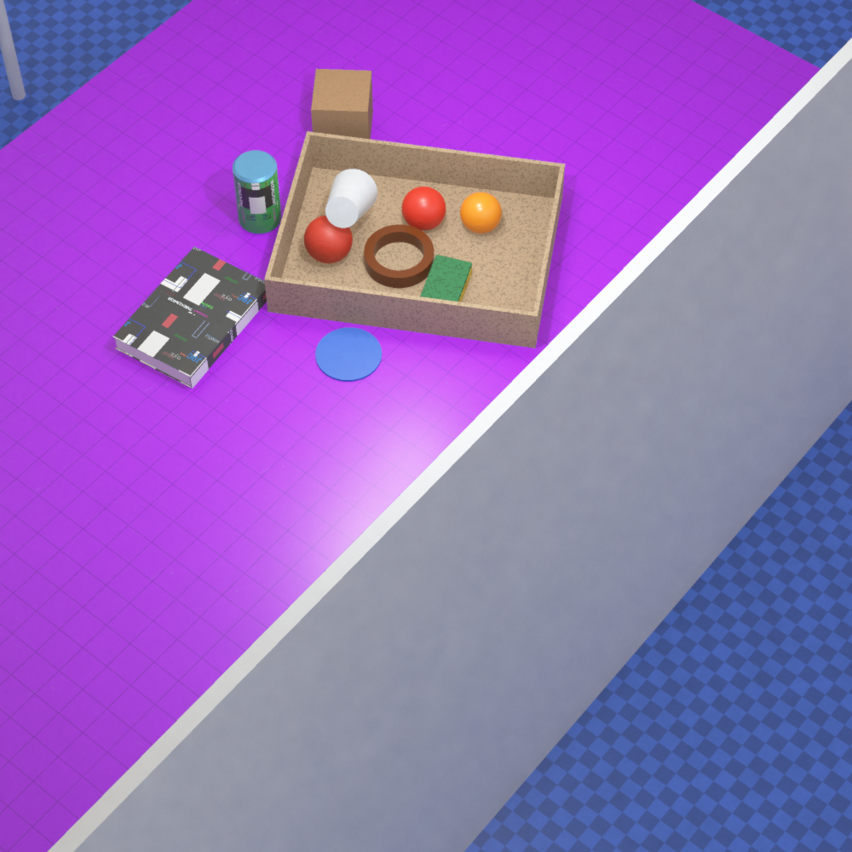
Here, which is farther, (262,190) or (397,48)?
(397,48)

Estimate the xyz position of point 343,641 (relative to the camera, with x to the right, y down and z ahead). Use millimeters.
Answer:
(-94, 246, 2246)

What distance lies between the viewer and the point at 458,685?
8.815ft

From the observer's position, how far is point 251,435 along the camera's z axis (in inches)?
109.70

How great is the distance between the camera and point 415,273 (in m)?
2.924

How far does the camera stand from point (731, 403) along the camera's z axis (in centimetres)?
303.9

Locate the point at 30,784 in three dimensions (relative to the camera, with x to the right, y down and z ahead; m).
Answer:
(-0.498, 0.451, 2.476)

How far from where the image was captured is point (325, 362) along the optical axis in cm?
285.7

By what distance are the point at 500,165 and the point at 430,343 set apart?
1.054 ft

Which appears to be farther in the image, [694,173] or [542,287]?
[694,173]

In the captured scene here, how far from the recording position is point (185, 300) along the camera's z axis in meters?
2.893

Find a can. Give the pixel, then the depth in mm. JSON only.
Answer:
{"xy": [256, 192], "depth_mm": 2924}

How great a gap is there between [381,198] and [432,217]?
0.121 metres

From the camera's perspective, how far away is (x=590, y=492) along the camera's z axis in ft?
8.852

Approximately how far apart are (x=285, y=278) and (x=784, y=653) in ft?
3.695

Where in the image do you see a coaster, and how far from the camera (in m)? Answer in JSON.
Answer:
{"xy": [348, 354], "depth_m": 2.865}

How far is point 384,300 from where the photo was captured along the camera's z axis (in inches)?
112.05

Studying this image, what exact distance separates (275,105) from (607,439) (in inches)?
35.26
